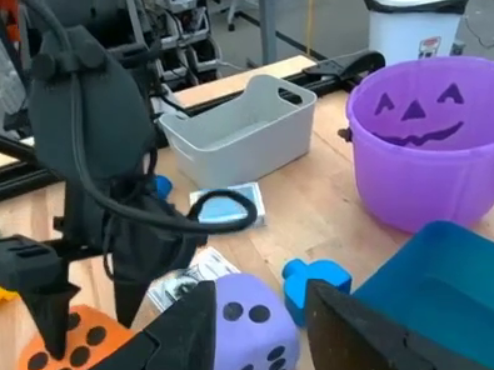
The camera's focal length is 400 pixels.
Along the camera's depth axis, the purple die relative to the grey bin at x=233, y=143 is closer.
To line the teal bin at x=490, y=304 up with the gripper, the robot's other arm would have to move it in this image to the left.
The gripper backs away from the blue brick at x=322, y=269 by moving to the left.
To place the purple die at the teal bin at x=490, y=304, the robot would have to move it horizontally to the right in the image.
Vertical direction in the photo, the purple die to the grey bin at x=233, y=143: up.
